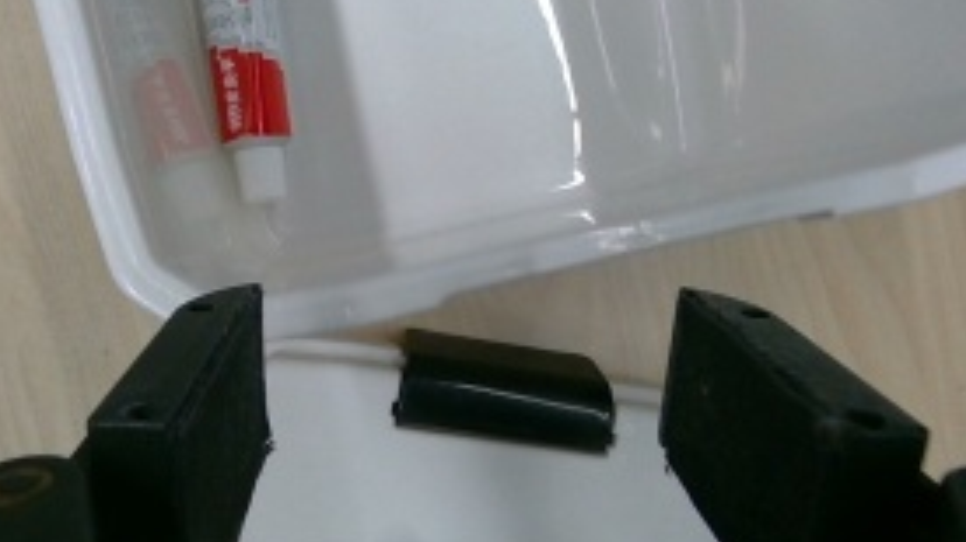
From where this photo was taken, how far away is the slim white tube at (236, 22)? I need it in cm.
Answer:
approx. 22.8 cm
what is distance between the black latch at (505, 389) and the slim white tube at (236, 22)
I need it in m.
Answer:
approx. 0.138 m
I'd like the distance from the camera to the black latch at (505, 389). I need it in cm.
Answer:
approx. 23.3 cm
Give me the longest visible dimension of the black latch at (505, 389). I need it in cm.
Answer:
approx. 6.8 cm
